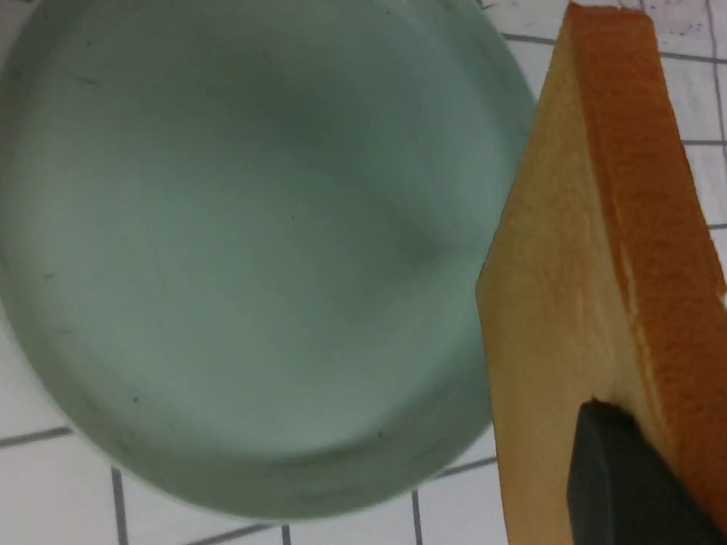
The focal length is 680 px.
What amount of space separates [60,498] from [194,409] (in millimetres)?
42

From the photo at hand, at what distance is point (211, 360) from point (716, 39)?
0.306m

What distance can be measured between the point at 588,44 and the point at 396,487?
15.3 cm

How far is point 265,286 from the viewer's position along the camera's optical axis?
0.725 ft

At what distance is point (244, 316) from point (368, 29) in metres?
0.111

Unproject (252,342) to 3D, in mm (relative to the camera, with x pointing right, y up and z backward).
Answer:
(-35, -22, -217)

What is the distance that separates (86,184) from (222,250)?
43 mm

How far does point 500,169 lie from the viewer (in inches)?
10.33

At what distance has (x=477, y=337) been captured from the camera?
0.815ft

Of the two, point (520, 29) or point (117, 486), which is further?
point (520, 29)

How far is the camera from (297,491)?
21.3 cm

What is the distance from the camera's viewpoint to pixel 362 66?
242 mm

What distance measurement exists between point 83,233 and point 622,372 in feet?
0.505

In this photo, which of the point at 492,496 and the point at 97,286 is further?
the point at 492,496

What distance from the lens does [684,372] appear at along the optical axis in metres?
0.092

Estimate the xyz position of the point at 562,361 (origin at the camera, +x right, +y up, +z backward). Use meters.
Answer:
(0.039, -0.017, -0.132)

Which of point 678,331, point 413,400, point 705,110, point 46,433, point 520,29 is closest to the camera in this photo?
point 678,331

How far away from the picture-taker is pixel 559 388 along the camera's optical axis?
0.442 feet

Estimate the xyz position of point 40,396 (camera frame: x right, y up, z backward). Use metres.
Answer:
(-0.089, -0.034, -0.192)

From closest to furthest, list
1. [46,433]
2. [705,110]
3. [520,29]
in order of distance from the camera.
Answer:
[46,433]
[520,29]
[705,110]

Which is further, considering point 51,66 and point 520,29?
point 520,29

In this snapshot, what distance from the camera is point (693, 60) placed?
34.0cm

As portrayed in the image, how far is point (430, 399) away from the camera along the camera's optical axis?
0.238 m
